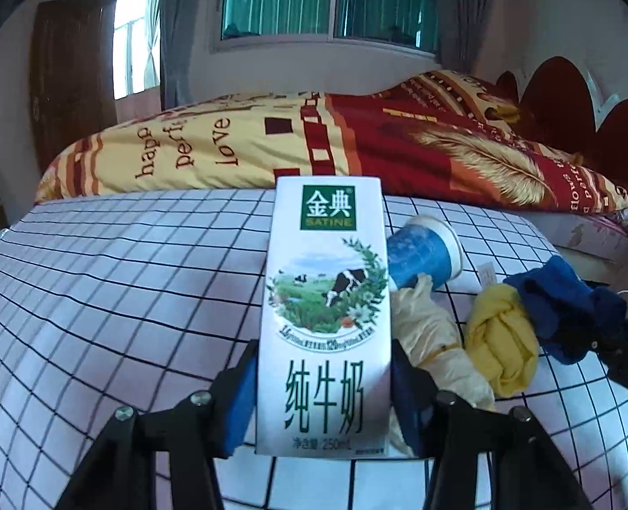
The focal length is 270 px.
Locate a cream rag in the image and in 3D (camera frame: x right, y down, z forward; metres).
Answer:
(431,341), at (0.066, 0.048, 0.137)

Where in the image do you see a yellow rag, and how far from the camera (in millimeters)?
[503, 345], 140 millimeters

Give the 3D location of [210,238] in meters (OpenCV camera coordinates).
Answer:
(-0.121, -0.021, 0.304)

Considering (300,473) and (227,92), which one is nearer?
(300,473)

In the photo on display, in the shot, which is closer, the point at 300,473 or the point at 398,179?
the point at 300,473

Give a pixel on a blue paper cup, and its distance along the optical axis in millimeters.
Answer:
(423, 253), 190 millimeters

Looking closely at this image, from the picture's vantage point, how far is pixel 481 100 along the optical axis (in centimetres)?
95.9

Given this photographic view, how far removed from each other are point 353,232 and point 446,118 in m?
0.808

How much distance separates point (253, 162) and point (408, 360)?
41.4 cm

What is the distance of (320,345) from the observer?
0.098 meters

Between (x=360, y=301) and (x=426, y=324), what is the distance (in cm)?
6.5

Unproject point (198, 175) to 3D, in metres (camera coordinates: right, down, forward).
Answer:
(-0.203, -0.142, 0.435)

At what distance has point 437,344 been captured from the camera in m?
0.135

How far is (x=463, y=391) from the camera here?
0.110m

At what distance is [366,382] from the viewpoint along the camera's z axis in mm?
91

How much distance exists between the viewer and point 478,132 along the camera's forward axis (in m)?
0.592

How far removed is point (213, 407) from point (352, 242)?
0.277 ft

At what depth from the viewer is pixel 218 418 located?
0.065 m

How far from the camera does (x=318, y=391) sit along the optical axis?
0.090 metres

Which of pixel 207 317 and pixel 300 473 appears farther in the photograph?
pixel 207 317
